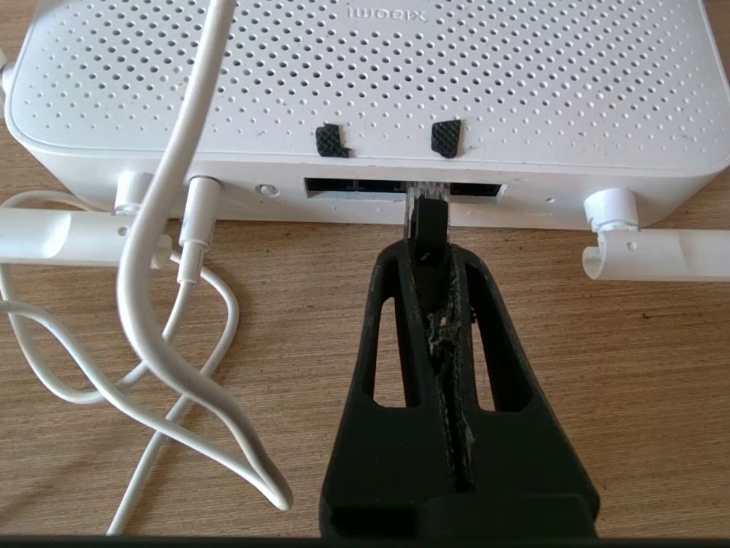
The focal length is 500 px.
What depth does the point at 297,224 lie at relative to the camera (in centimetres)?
15.6

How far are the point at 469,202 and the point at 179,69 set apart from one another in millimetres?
91

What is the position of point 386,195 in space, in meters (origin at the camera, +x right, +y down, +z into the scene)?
(0.006, -0.022, 0.140)

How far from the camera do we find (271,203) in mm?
144

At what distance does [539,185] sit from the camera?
0.431 feet

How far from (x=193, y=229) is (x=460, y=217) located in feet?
0.253

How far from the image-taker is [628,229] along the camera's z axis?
0.424ft

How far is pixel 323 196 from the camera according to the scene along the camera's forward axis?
141mm

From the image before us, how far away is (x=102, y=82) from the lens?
14.0 cm

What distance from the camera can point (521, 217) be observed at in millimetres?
148

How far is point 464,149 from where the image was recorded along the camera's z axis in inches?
5.11

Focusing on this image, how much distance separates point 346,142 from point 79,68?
8.1 cm

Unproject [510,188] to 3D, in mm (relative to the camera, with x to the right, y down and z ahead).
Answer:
(40, -23, 133)

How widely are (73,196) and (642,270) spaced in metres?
0.172

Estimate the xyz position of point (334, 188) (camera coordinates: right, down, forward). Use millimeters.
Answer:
(-8, -24, 140)

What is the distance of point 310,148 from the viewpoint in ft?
0.424

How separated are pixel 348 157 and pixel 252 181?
27 mm
